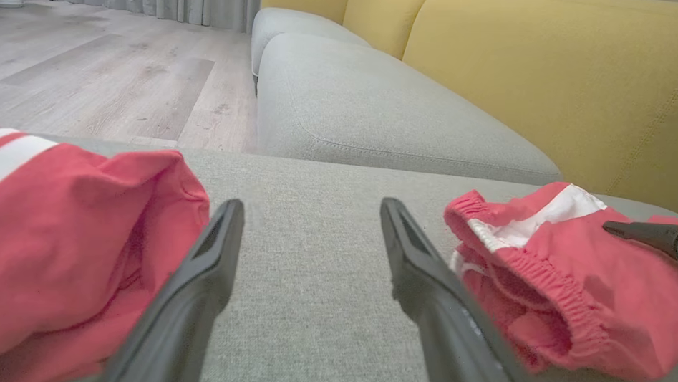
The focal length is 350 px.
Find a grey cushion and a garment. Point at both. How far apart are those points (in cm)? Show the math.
Grey cushion: pixel (355, 110), depth ≈ 63.7 cm
Garment: pixel (591, 301), depth ≈ 15.4 cm
Difference across the image ≈ 19.1 cm
Depth difference = 63.7 - 15.4 = 48.3 cm
Distance = sqrt(difference across the image^2 + depth difference^2) = sqrt(19.1^2 + 48.3^2) = 51.9 cm
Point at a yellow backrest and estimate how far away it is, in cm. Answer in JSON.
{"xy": [622, 79], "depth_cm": 63.2}
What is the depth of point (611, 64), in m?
0.657
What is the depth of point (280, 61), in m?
1.011
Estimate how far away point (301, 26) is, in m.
1.669
